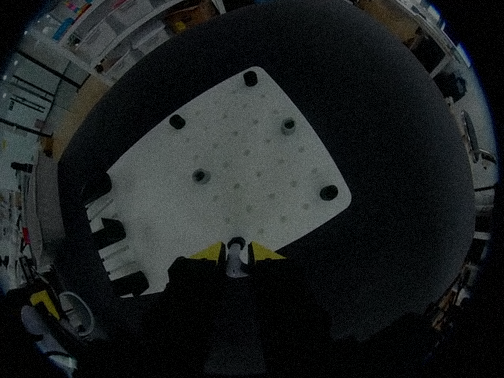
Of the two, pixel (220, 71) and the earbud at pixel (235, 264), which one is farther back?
pixel (220, 71)

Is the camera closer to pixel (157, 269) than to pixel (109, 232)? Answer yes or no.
no

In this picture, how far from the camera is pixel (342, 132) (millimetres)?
125 mm

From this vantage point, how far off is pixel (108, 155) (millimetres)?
172 mm

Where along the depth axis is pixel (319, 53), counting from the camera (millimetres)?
137 mm

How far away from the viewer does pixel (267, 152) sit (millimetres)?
129 mm

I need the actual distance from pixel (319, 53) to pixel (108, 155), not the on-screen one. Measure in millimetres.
302 mm

